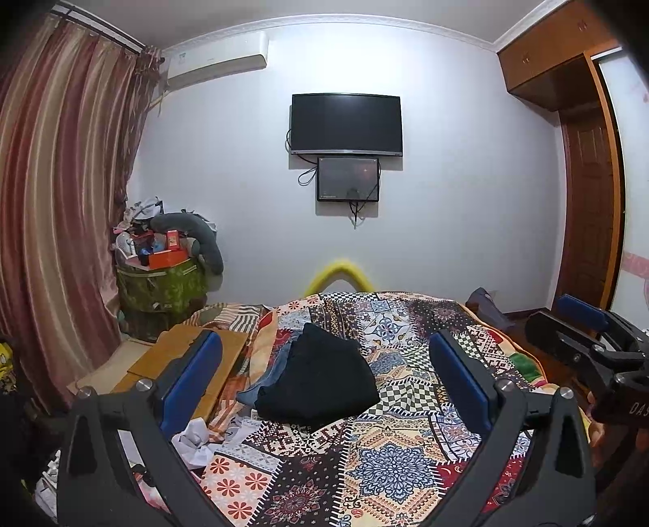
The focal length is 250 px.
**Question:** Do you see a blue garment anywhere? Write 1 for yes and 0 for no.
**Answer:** 1

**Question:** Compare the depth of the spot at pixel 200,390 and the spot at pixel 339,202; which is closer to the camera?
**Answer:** That's the spot at pixel 200,390.

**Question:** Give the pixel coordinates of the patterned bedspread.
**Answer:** 397,458

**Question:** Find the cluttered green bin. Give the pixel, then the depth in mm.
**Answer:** 162,288, 1277 millimetres

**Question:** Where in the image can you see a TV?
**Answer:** 347,123

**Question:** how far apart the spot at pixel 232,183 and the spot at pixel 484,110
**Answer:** That's roughly 1949 millimetres.

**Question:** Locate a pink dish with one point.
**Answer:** I can't spot any pink dish.

